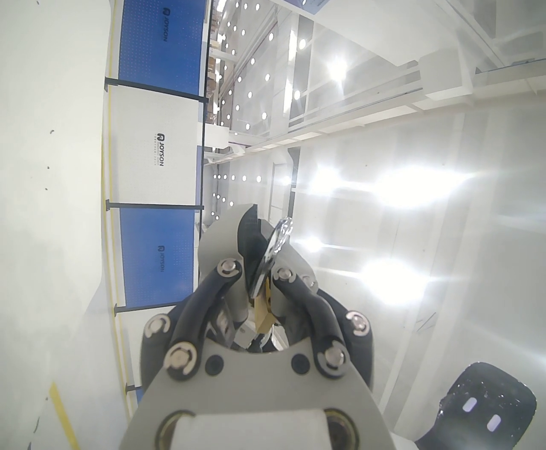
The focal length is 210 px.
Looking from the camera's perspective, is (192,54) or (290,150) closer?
(192,54)

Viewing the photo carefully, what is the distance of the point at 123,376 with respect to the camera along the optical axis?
293.2 cm

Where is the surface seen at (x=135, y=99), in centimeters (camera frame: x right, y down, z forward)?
(-157.7, -151.4, 237.0)

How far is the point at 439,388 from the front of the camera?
3190 mm

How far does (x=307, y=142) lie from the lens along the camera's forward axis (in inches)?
226.06

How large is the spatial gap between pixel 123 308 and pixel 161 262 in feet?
2.792

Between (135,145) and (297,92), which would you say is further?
(297,92)

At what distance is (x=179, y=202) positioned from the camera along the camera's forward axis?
286.0 cm

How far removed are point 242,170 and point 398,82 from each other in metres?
5.470

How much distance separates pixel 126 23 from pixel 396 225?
16.873ft

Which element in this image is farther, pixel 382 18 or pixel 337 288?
pixel 337 288

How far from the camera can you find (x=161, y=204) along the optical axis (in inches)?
109.30

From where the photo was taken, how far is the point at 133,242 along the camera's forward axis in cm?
275.2

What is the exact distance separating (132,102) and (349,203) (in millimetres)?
4416

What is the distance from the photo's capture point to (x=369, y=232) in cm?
438.6

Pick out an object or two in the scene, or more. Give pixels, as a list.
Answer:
- silver shackle [278,237]

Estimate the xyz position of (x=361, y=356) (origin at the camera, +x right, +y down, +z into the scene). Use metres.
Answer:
(0.031, 0.043, 0.064)

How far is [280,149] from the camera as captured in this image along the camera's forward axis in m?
6.578
